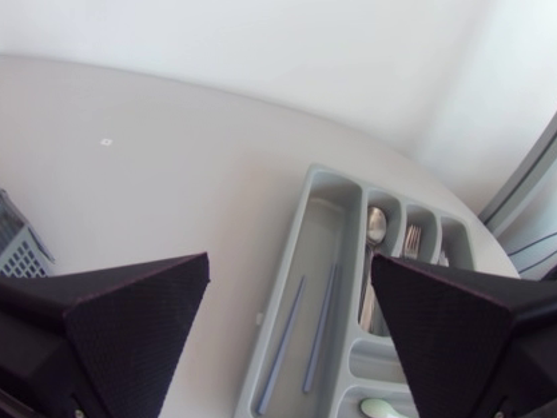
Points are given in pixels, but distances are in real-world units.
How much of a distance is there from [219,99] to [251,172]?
0.784 ft

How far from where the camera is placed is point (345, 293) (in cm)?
33.2

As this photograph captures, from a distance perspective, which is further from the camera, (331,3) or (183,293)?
(331,3)

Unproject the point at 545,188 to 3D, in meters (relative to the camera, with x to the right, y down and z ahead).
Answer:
(0.919, -0.044, 0.747)

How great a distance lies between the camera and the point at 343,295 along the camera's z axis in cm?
33.1

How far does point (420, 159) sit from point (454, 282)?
77.5cm

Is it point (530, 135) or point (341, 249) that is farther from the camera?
point (530, 135)

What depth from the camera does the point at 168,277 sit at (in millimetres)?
79

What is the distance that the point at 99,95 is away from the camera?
0.528m

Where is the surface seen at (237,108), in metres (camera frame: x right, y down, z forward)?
(-0.088, -0.207, 0.605)

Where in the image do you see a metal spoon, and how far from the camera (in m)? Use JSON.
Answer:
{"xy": [376, 225], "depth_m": 0.433}

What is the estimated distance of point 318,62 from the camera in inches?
23.31

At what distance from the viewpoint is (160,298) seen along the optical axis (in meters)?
0.075

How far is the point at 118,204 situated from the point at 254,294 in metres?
0.218

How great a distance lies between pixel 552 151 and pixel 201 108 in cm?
70.8

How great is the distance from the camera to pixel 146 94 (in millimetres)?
567

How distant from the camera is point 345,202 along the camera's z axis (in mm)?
454

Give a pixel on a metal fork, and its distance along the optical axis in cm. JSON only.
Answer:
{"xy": [413, 241], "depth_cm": 43.9}
